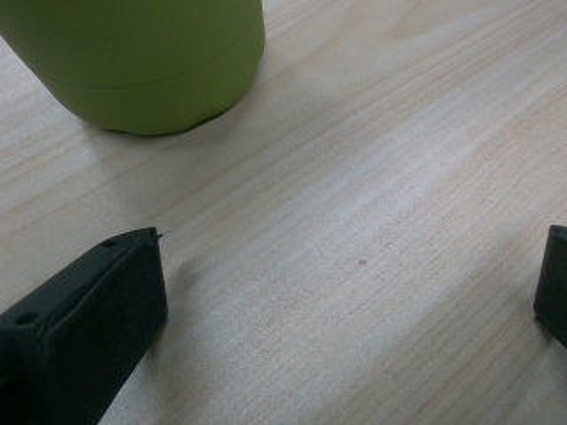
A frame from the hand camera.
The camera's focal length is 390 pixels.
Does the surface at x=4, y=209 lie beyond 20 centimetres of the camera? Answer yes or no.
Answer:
no
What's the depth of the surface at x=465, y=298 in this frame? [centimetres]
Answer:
9 centimetres
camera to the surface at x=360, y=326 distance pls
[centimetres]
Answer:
9 centimetres
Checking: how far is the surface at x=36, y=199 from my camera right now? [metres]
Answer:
0.12 metres
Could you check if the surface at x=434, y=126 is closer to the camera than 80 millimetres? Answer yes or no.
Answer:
no
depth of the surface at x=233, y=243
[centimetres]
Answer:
11 centimetres
